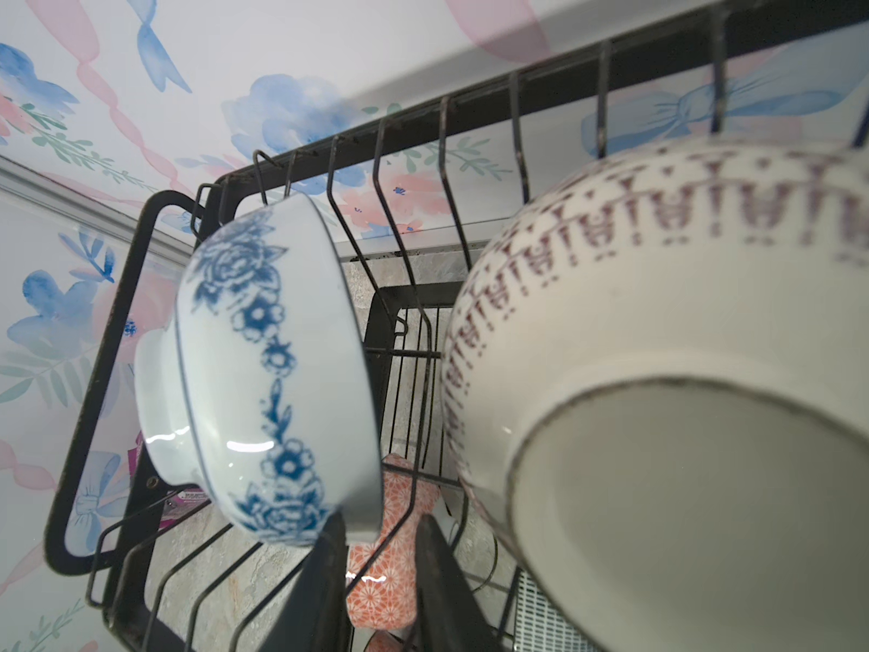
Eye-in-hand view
Determine whether the gripper is lined up with the blue floral bowl at (252, 388) to a tolerance of 22 millimeters. -> No
For the fingers to point straight at the dish rack at (723, 30), how much horizontal and vertical travel is needed? -> Right: 85 millimeters / up: 109 millimeters
For this image, determine the depth of the blue floral bowl at (252, 388). -> Roughly 87 millimeters
Suppose you drive the end effector forward by 100 millimeters. Would you still come up short of the dish rack at (723, 30)? -> No
